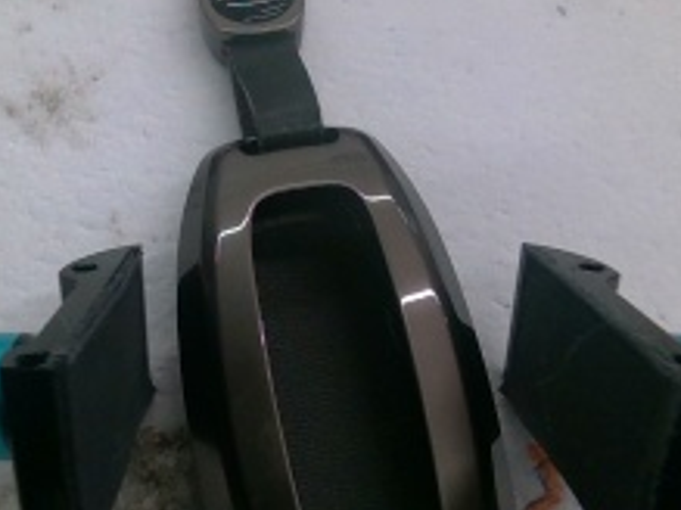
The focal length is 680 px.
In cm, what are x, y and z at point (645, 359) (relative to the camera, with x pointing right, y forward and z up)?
(3.1, 7.1, -1.1)

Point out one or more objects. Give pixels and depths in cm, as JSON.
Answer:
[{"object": "dark metallic key fob", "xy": [334, 430], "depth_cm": 8.4}]

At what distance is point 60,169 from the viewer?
0.12m

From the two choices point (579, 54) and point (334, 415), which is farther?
point (579, 54)

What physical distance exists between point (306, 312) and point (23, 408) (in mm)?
39

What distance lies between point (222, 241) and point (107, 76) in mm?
59

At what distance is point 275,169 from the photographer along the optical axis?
0.311 feet

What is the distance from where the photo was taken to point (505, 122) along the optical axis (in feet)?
0.43

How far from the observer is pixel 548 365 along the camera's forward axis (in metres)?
0.09

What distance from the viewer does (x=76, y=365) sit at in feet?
0.21

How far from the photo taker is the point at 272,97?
119mm

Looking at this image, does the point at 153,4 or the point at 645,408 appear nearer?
the point at 645,408

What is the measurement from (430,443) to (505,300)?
0.04m

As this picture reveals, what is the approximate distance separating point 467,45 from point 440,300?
0.233ft

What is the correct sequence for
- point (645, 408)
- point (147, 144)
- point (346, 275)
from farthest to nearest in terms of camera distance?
point (147, 144) > point (346, 275) > point (645, 408)

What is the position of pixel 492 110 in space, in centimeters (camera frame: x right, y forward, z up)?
(2.8, 13.2, 2.7)

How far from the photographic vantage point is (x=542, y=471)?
0.316ft

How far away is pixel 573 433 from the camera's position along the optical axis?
0.08m
